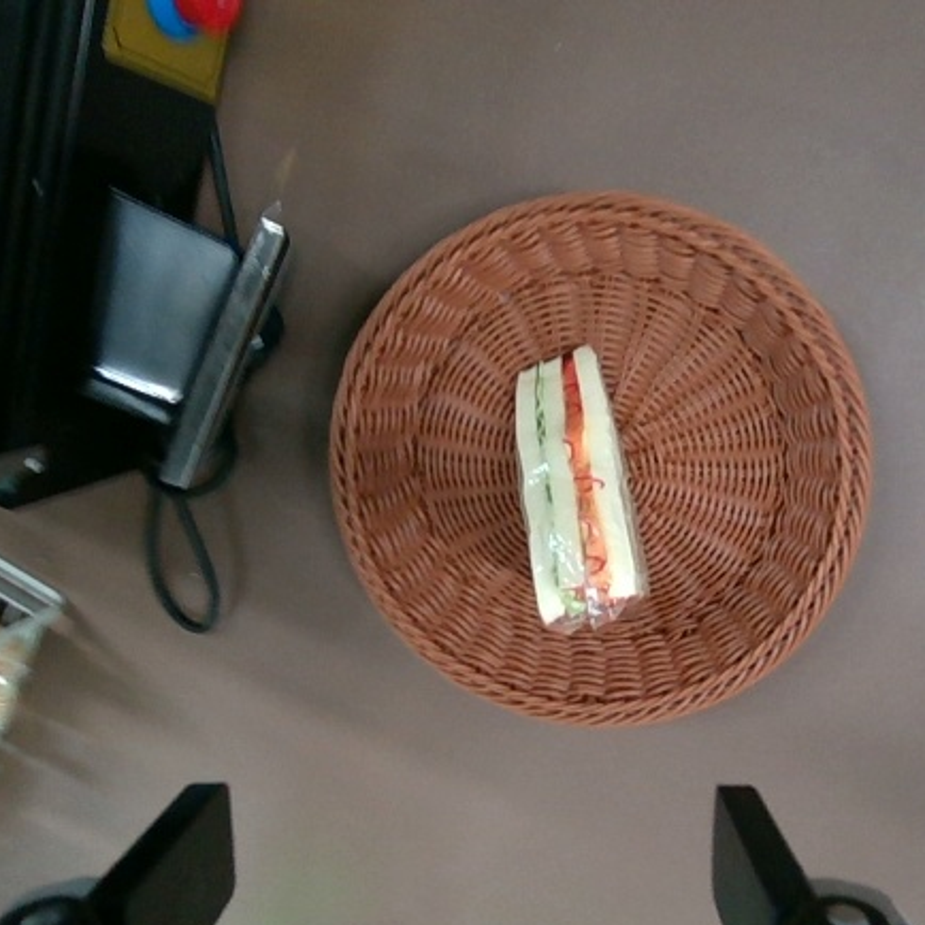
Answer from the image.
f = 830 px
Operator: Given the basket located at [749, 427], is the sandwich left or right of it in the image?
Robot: left
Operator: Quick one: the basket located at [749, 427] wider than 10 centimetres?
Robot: yep
